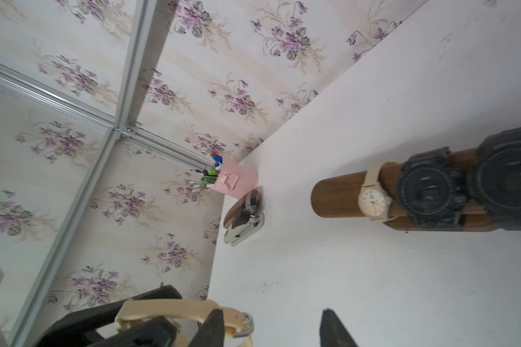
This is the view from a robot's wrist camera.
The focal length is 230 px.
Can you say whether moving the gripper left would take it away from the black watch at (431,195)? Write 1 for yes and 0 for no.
1
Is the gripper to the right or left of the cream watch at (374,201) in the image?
Left
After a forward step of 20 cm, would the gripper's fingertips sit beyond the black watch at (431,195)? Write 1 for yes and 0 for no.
1
